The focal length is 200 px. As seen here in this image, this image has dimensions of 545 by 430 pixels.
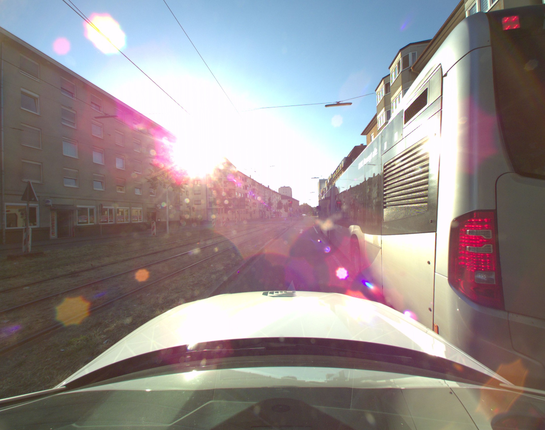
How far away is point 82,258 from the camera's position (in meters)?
7.67

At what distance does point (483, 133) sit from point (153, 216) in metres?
33.3

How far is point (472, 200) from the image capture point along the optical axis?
149 centimetres

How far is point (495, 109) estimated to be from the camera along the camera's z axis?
4.78 ft

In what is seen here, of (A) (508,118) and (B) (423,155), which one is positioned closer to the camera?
(A) (508,118)

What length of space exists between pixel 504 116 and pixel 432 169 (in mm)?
518

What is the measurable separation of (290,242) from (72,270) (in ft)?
27.5

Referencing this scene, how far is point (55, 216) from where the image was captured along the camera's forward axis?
57.1ft

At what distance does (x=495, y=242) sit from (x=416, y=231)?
1.90ft

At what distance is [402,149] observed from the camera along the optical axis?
2340mm

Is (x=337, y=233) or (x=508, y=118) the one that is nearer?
(x=508, y=118)

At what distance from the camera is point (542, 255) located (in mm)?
1401

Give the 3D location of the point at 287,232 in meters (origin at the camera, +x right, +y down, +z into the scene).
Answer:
(0.93, 1.58, 17.15)

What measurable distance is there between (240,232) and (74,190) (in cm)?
1575

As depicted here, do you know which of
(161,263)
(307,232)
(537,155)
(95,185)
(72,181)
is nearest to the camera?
(537,155)

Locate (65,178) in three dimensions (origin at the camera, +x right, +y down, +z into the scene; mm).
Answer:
(-20271, -3317, 19621)

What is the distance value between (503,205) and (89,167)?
2776 centimetres

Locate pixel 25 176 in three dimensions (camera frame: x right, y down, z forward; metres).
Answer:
(-19.11, -2.79, 15.52)

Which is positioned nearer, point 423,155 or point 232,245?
point 423,155

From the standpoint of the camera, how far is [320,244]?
10.3 m

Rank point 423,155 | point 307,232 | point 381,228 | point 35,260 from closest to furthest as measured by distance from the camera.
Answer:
point 423,155
point 381,228
point 35,260
point 307,232

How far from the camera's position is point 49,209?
16.9 m

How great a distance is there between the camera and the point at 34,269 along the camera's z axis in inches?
248
